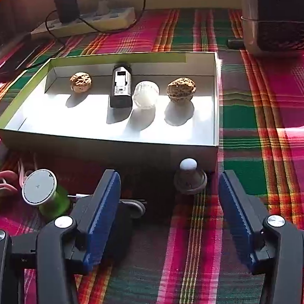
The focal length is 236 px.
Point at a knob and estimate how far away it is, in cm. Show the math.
Pixel: (190, 176)
Endpoints: (175, 188), (200, 169)
Span in pixels = √((200 − 175)² + (188 − 169)²) = 31 px
Physical span ≈ 2.5 cm
Distance from the camera = focal length × physical span ÷ span in pixels = 236 × 2.5 ÷ 31 = 19.0 cm
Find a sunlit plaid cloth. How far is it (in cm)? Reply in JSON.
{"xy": [303, 128], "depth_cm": 22.3}
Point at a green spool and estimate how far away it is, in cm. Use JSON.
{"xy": [42, 191], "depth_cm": 16.1}
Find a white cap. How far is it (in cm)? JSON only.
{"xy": [146, 94], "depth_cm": 25.6}
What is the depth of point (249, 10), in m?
0.29
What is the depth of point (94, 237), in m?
0.07
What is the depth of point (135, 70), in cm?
31.3
